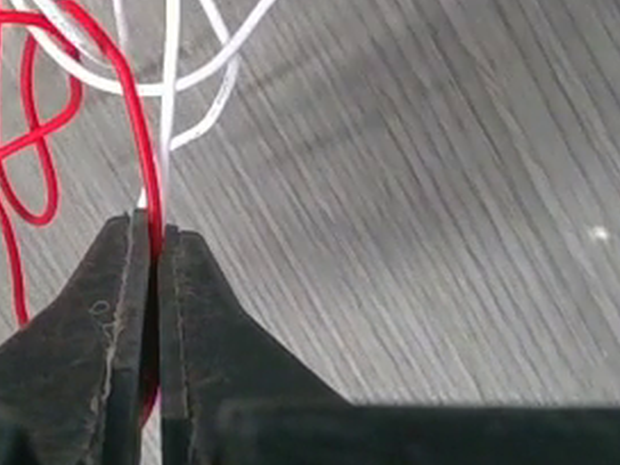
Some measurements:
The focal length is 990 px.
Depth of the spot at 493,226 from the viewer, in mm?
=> 211 millimeters
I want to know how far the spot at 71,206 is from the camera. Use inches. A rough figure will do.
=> 9 inches
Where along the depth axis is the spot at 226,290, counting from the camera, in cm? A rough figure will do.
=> 12 centimeters
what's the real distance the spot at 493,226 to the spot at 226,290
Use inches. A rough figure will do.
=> 4 inches
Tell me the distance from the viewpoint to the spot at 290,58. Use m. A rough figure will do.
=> 0.20 meters
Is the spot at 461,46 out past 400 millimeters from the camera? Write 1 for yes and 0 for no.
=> 0
